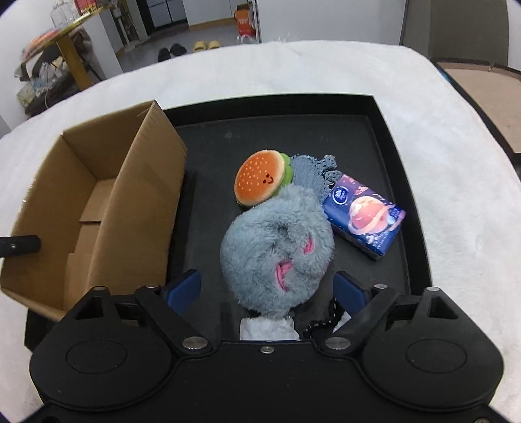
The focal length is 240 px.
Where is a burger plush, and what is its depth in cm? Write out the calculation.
Pixel: (260, 177)
Edge pixels: (235, 195), (288, 155)
Apparent size = sqrt((288 - 235)^2 + (195 - 155)^2) = 66 px
Actual size ≈ 6.0 cm
Depth = focal length * actual size / apparent size = 240 * 6.0 / 66 = 21.8 cm
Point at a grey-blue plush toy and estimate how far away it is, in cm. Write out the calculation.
Pixel: (277, 253)
Edge pixels: (228, 287), (329, 223)
Apparent size = sqrt((329 - 228)^2 + (287 - 223)^2) = 120 px
Actual size ≈ 7.6 cm
Depth = focal length * actual size / apparent size = 240 * 7.6 / 120 = 15.2 cm
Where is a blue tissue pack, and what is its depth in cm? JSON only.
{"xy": [364, 217], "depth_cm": 19.7}
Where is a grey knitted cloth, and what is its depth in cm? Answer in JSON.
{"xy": [310, 172], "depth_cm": 23.2}
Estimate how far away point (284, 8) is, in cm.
102.0
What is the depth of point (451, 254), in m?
0.19
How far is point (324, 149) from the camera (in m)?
0.28
